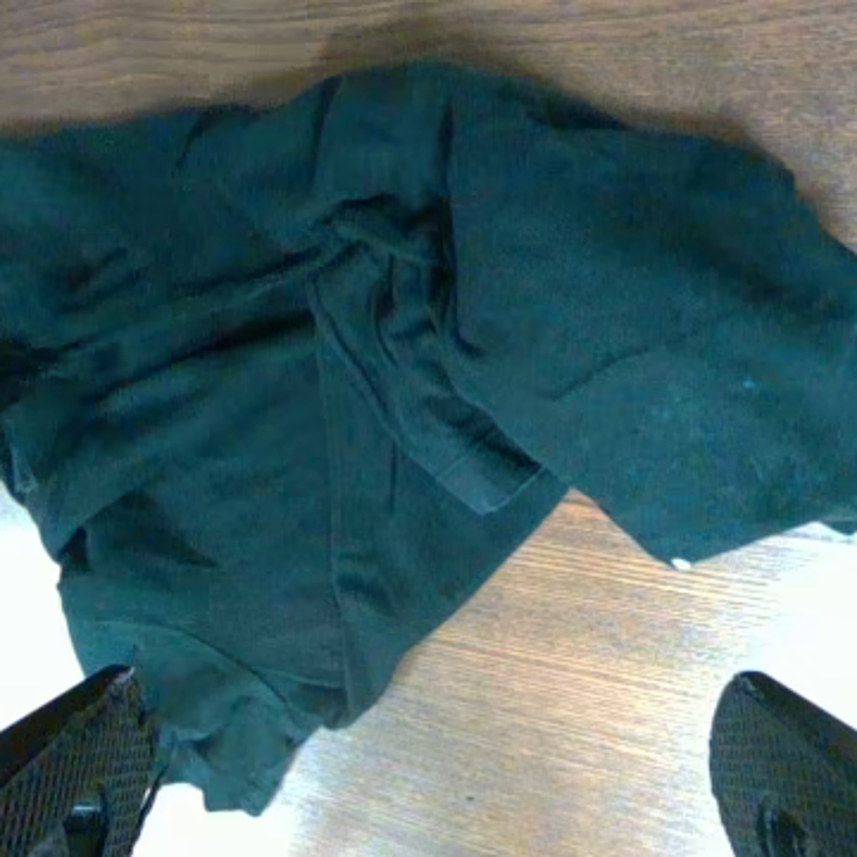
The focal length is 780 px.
How far apart are the jaw tips and the cloth at (415, 298)?
20.9 cm
